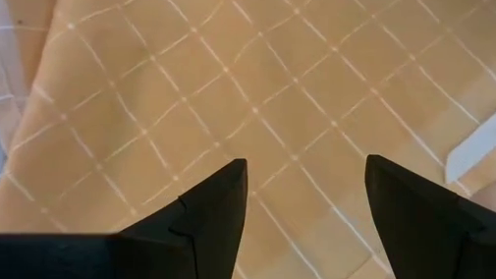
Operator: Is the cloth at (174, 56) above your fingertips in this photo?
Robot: Yes
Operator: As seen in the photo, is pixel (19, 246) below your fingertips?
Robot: Yes
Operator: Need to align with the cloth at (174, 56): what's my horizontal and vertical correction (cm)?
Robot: Left by 7.7 centimetres and up by 2.5 centimetres
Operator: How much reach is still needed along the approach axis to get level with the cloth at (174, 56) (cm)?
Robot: 10.7 centimetres
